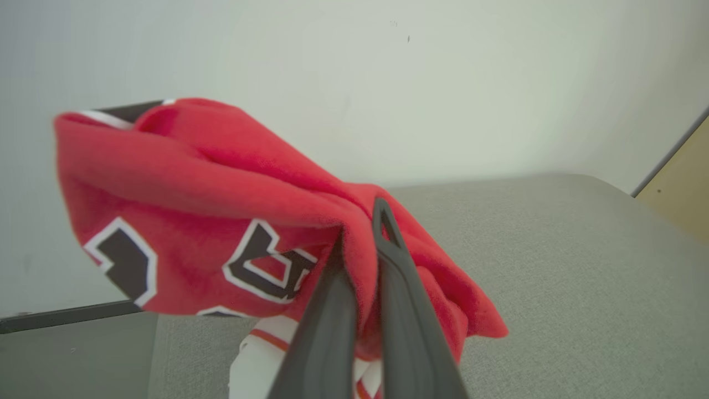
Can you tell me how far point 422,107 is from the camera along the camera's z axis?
1.419 ft

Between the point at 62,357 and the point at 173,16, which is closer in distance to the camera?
the point at 173,16

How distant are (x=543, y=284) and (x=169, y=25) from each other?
1.780 ft

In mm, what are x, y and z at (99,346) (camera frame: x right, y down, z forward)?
(-458, 270, 468)

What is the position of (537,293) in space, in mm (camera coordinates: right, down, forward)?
(230, 124, 344)

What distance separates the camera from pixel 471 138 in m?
0.500

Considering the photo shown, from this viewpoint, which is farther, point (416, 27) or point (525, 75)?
point (525, 75)

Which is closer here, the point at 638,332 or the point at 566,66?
the point at 638,332

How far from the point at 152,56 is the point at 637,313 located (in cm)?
67.8

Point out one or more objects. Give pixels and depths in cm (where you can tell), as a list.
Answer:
- clothing (210,222)
- seat (554,265): 38.4 cm

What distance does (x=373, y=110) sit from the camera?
418 mm

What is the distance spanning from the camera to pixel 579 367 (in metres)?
0.284

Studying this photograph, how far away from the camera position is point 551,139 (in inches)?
21.76

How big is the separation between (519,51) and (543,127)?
189mm

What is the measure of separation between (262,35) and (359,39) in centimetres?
11.7

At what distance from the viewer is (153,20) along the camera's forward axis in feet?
0.923

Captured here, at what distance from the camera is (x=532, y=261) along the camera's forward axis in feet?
1.265

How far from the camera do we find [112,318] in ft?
1.656
